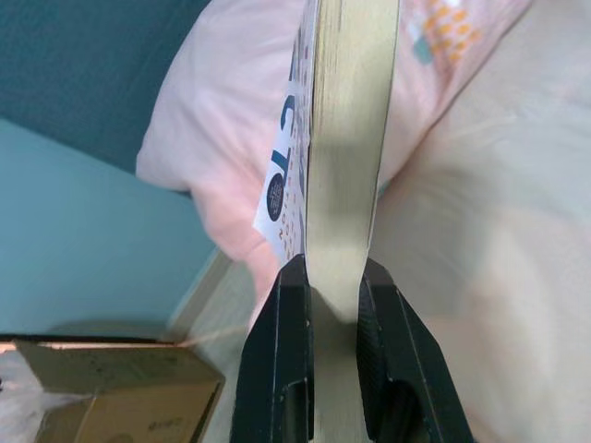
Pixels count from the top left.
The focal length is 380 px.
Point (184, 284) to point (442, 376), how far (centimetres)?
97.5 cm
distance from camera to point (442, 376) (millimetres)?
66 mm
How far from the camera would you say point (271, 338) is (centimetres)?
7.1 cm
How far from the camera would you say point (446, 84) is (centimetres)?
32.7 cm
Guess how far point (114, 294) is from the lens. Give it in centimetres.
86.1 cm
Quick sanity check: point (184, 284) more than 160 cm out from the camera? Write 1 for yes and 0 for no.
0
